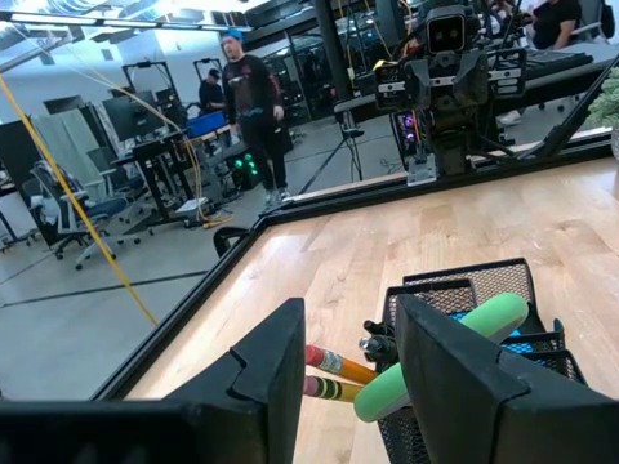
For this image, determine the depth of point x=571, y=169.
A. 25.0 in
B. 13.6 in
A
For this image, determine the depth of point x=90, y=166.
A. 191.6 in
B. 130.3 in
A
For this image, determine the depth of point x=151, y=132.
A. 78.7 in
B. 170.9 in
B
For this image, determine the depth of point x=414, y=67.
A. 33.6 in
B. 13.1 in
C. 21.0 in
C
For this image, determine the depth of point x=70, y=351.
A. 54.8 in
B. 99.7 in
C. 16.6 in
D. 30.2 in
B
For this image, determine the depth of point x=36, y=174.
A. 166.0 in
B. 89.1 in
A
